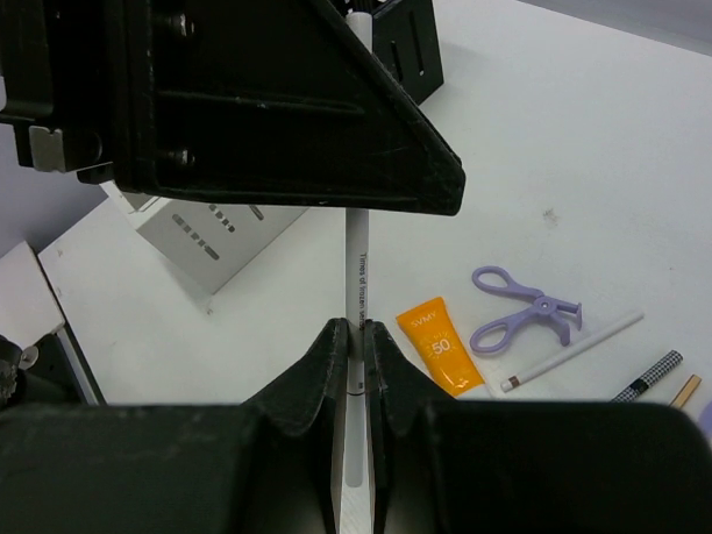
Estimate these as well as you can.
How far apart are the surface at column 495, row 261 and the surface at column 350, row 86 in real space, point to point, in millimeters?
338

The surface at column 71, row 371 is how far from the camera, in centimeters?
50.0

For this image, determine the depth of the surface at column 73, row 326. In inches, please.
21.0

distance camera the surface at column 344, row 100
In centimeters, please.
11.3

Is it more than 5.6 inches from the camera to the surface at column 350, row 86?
No

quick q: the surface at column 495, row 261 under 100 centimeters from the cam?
Yes

